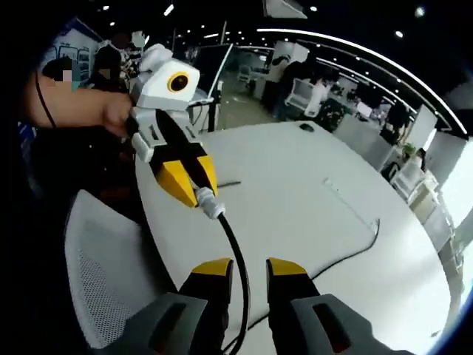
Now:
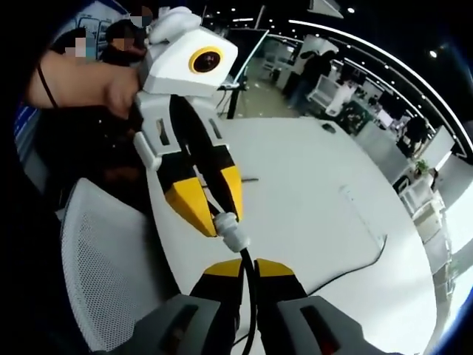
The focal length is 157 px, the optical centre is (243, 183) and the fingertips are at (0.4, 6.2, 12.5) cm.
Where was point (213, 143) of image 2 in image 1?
[190, 140]
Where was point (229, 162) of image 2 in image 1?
[203, 153]
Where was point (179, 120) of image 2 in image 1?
[163, 126]
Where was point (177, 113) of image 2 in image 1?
[162, 121]
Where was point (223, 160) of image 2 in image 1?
[198, 153]
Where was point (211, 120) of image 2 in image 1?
[187, 127]
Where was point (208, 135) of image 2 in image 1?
[185, 135]
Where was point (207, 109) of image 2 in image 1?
[183, 119]
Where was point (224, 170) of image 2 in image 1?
[199, 157]
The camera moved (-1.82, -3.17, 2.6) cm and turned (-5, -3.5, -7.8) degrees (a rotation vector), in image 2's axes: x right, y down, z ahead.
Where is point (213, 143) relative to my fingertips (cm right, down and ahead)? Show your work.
In image 1: (190, 140)
Lens distortion: too large to triangulate
Depth by eye ≈ 13.6 cm
Right of the camera ≈ -2.7 cm
Down from the camera ≈ -3.7 cm
Offset = (right, down, depth) - fingertips = (-2.7, -3.7, 13.6) - (0.4, 6.2, 12.5) = (-3.1, -9.9, 1.1) cm
Between the fingers? no
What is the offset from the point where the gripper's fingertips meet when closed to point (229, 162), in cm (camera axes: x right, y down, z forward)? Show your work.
In image 1: (203, 153)
Lens distortion: small
Without the rotation = (203, 153) rotated by (5, 3.5, 7.8) degrees = (218, 134)
Disparity in y = 134 - 162 = -28 px
Pixels from centre = 134 - 183 = -49 px
Depth = (focal length × move down - pixels from centre × move ahead) / disparity = (157 × (-3.17) - (-49) × 2.6) / (-28) = (-497.69 - (-127.4)) / (-28) = -370.29 / (-28) = 13.2 cm
Right of the camera = (x - centre x) × depth / focal length = (229 - 243) × 13.2 / 157 = -1.2 cm
Down from the camera = (y - centre y) × depth / focal length = (162 - 183) × 13.2 / 157 = -1.8 cm
Offset = (right, down, depth) - fingertips = (-1.2, -1.8, 13.2) - (0.4, 6.2, 12.5) = (-1.6, -8.0, 0.7) cm
Between the fingers? no
